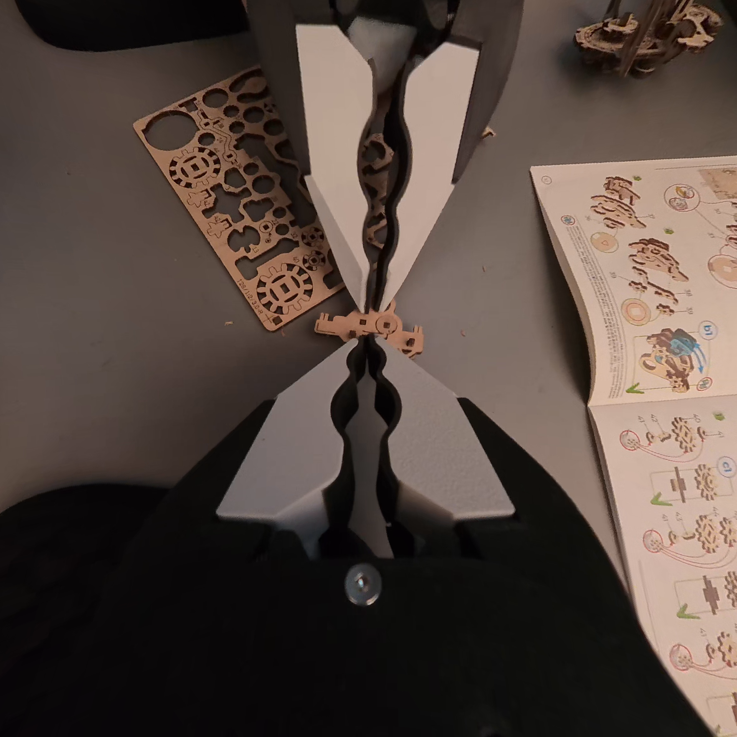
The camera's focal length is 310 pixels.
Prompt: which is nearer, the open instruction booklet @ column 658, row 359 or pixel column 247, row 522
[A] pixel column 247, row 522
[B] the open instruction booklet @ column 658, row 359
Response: A

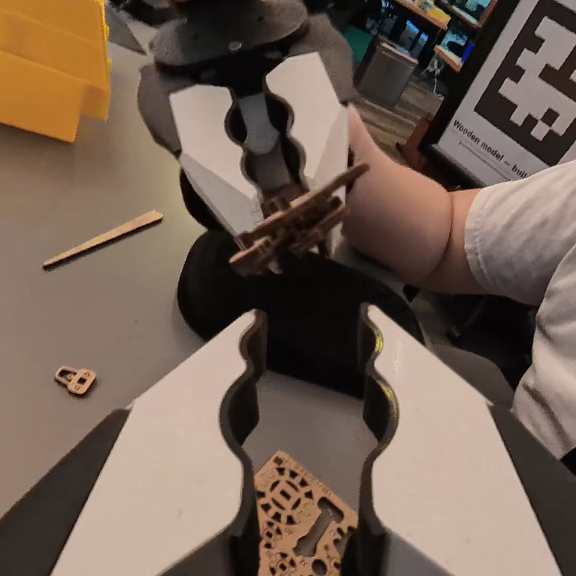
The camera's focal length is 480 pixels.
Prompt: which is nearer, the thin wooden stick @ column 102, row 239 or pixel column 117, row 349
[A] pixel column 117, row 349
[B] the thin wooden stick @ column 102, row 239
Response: A

